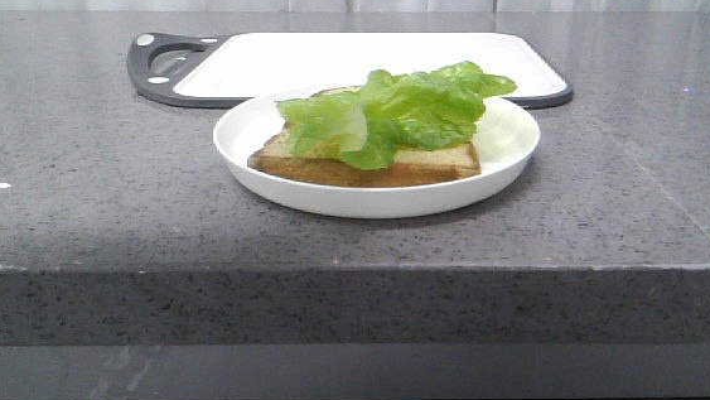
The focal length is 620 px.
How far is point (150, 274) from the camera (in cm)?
26.0
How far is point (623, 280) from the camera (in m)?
0.26
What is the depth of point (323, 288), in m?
0.26
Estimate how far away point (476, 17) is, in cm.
84.4
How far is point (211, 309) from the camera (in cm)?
26.7
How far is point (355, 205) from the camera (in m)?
0.28
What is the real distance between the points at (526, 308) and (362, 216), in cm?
8.3
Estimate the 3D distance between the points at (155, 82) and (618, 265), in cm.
38.1
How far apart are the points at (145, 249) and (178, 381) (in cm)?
7.7
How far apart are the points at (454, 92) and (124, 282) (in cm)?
18.1
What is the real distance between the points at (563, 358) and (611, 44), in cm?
65.9
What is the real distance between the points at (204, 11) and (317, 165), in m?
0.62
